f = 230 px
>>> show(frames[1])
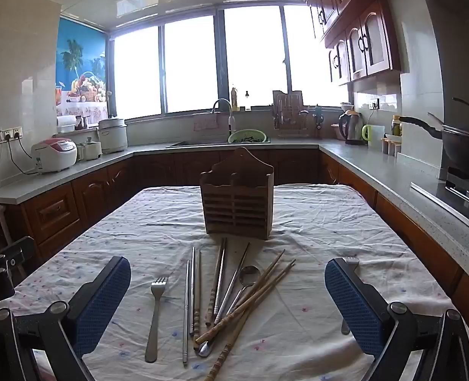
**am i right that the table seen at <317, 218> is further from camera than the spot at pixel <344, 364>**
yes

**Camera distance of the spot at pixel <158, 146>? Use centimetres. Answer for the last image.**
roughly 199.2 centimetres

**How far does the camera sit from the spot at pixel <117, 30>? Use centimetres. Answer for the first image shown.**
roughly 206.6 centimetres

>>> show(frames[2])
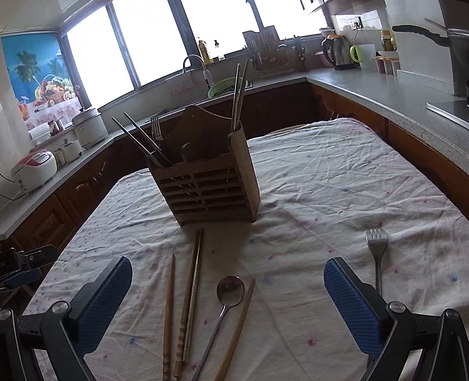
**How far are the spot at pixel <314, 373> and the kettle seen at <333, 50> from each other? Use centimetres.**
roughly 162.0 centimetres

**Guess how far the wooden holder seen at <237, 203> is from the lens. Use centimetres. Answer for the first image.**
roughly 48.5 centimetres

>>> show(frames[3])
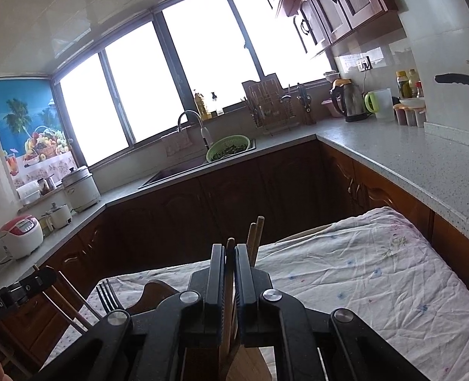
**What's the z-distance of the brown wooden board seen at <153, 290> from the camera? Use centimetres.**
roughly 19.3 centimetres

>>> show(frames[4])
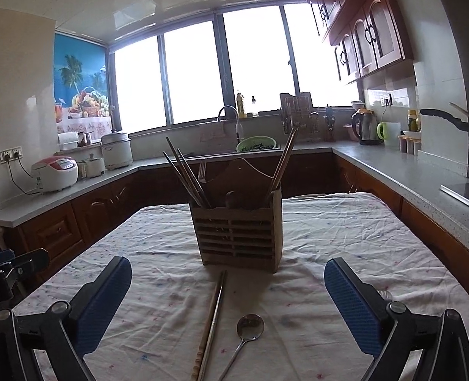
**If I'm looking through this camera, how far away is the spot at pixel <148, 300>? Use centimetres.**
roughly 32.9 centimetres

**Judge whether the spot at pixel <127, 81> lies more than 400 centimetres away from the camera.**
no

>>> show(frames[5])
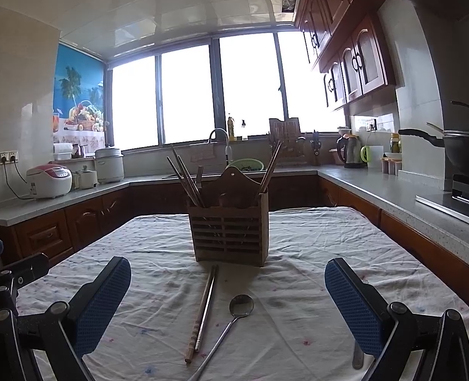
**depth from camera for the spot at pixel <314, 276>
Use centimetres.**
roughly 36.5 centimetres

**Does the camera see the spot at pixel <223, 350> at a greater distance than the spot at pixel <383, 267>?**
no

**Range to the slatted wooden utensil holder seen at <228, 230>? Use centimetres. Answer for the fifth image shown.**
roughly 43.4 centimetres

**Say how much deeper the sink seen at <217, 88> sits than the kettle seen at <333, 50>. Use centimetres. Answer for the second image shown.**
roughly 44.3 centimetres

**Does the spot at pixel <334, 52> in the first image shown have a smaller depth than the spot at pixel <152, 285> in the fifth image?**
no

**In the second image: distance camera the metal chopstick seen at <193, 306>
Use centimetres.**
roughly 25.1 centimetres

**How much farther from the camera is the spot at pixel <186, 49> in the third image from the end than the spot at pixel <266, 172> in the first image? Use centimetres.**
125.6 centimetres

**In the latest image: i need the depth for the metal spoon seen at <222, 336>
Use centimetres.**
roughly 24.4 centimetres

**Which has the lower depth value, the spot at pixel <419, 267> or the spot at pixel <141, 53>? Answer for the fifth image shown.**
the spot at pixel <419, 267>

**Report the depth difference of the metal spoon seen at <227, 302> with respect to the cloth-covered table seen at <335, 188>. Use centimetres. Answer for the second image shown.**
roughly -12.0 centimetres

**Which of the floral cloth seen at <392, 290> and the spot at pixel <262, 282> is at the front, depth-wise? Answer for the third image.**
the spot at pixel <262, 282>

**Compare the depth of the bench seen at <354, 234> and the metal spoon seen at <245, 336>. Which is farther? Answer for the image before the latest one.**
the bench

